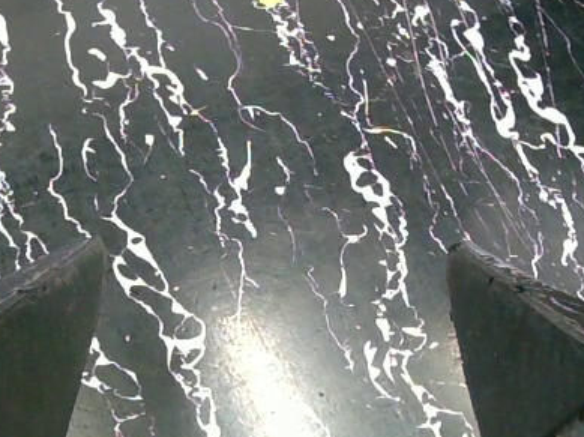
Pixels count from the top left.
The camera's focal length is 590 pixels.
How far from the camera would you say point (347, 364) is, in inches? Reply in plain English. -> Point (347, 364) is at a depth of 14.6 inches.
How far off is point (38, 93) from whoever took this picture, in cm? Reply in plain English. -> Relative to the camera, point (38, 93) sits at a depth of 35.8 centimeters.
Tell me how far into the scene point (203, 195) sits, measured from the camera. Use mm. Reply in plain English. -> Measured from the camera, point (203, 195) is 371 millimeters away.
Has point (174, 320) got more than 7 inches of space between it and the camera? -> yes
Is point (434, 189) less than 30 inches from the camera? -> yes
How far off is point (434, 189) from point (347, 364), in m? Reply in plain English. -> A straight line from point (347, 364) to point (434, 189) would be 0.136 meters long.
